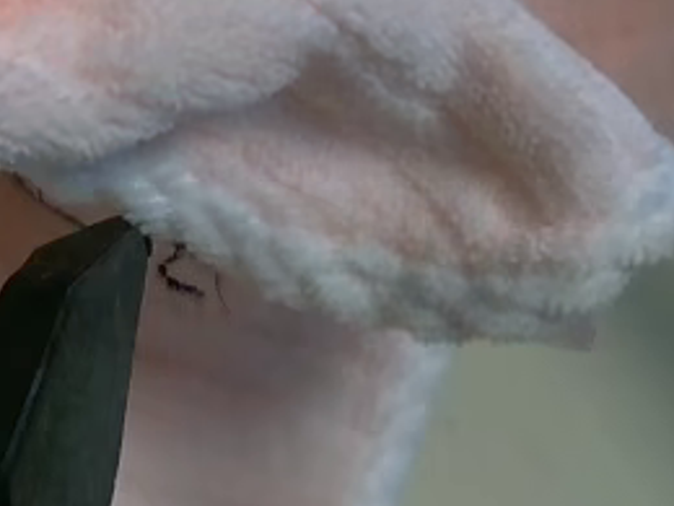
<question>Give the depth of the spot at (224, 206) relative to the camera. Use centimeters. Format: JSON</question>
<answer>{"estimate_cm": 12.1}</answer>
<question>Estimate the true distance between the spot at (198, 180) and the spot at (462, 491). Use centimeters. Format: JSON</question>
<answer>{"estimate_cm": 14.0}</answer>
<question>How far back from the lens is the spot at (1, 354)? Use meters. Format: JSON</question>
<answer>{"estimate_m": 0.086}</answer>
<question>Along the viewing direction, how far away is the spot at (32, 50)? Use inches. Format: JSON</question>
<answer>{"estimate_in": 4.1}</answer>
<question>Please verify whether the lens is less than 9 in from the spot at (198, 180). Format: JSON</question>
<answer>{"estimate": true}</answer>
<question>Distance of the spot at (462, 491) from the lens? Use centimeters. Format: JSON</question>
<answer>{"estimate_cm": 23.8}</answer>
